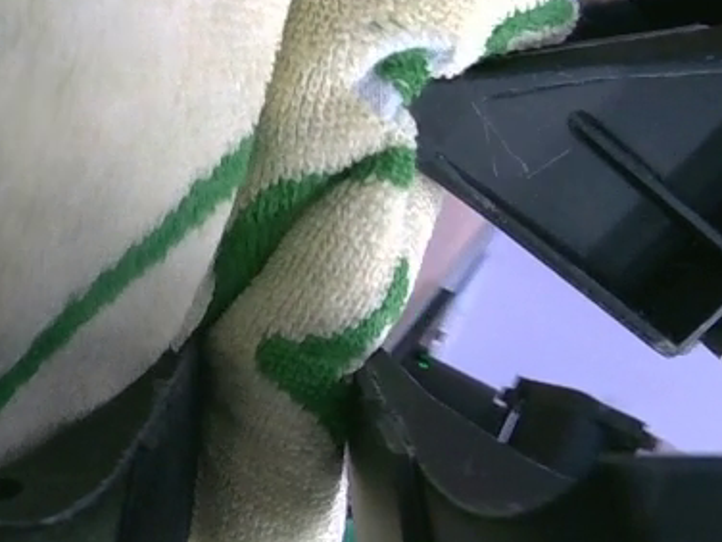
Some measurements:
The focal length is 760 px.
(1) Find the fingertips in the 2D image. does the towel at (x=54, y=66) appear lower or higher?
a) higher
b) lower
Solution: a) higher
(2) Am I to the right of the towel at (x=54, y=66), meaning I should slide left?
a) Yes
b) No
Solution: a) Yes
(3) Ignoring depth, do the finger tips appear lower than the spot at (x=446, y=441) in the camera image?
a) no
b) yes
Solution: a) no
